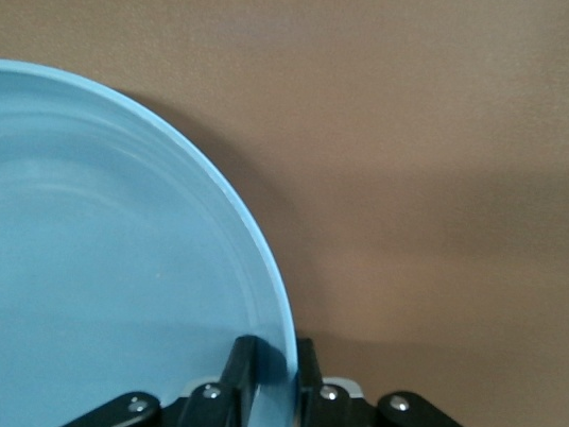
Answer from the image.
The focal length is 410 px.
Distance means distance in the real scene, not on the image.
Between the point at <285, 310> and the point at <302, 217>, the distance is 3.5 cm.
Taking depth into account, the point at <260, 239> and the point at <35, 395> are 12.5 cm apart.
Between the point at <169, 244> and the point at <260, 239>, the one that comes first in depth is the point at <260, 239>.
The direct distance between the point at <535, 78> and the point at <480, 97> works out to 1.9 cm.
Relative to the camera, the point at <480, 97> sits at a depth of 13.5 cm.
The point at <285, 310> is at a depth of 13.3 cm.
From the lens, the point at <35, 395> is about 17.3 cm away.
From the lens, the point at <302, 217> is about 15.0 cm away.
